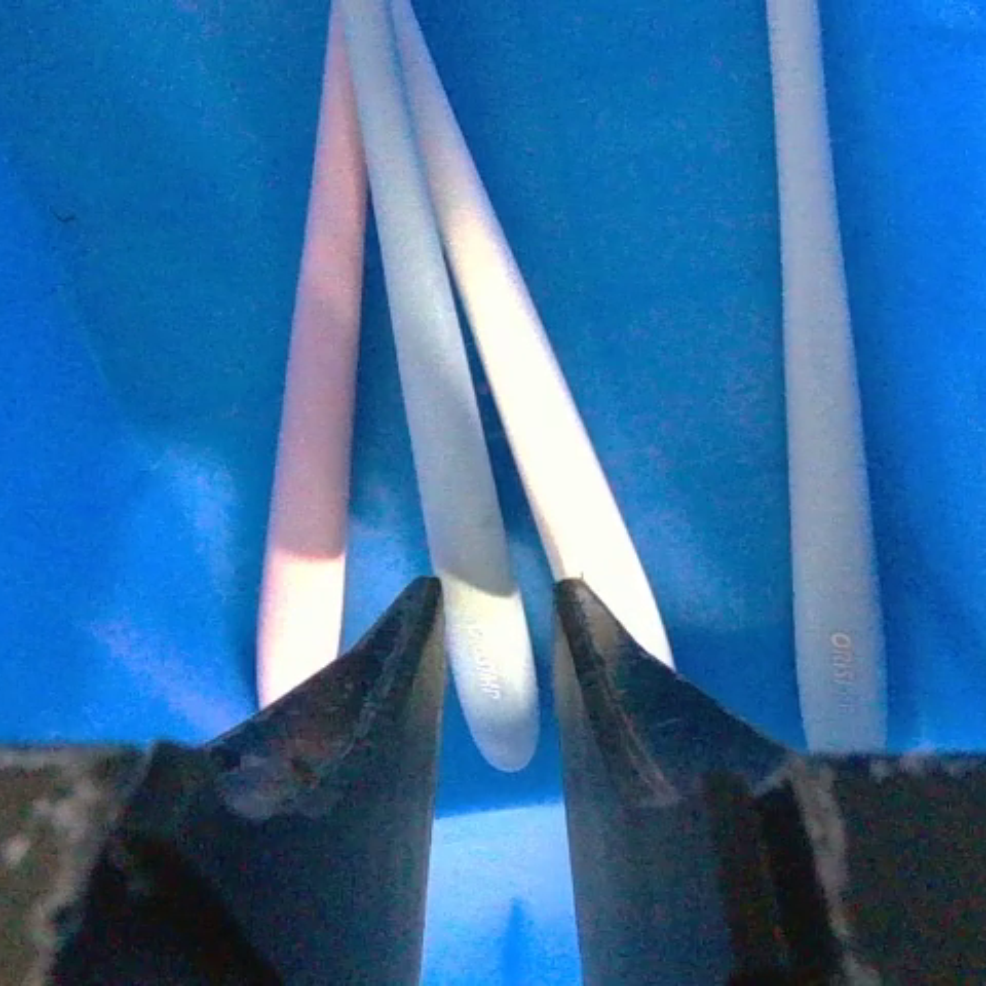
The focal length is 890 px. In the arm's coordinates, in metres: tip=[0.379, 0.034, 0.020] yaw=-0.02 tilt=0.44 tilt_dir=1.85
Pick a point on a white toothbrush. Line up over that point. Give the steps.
White toothbrush: at (841, 646)
Spot straight below the gripper: (503, 573)
Gap right in the image ~ 0.059 m
Gap up in the image ~ -0.009 m
Image right, in the arm's axes = (cos(yaw), sin(yaw)) = (cos(-0.02), sin(-0.02)) = (1.000, -0.020)
Image up, in the arm's axes = (-sin(yaw), cos(yaw)) = (0.020, 1.000)
Move = gap right * image right + gap up * image up = 0.059 * (1.000, -0.020) + (-0.009) * (0.020, 1.000) = (0.059, -0.010) m
Goal = tip + move = (0.379, 0.034) + (0.059, -0.010) = (0.438, 0.024) m
Length of the move = sqrt(0.059**2 + (-0.010)**2) = 0.060 m
Already lined up (within 0.02 m)? 0.060 >= 0.02, so no
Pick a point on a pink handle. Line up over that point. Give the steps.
Pink handle: at (309, 502)
Spot straight below the gripper: (503, 573)
Gap right in the image ~ -0.033 m
Gap up in the image ~ 0.012 m
Image right, in the arm's axes = (cos(yaw), sin(yaw)) = (cos(-0.02), sin(-0.02)) = (1.000, -0.020)
Image up, in the arm's axes = (-sin(yaw), cos(yaw)) = (0.020, 1.000)
Move = gap right * image right + gap up * image up = -0.033 * (1.000, -0.020) + 0.012 * (0.020, 1.000) = (-0.033, 0.013) m
Goal = tip + move = (0.379, 0.034) + (-0.033, 0.013) = (0.346, 0.047) m
Length of the move = sqrt((-0.033)**2 + 0.013**2) = 0.035 m
Already lined up (within 0.02 m)? 0.035 >= 0.02, so no
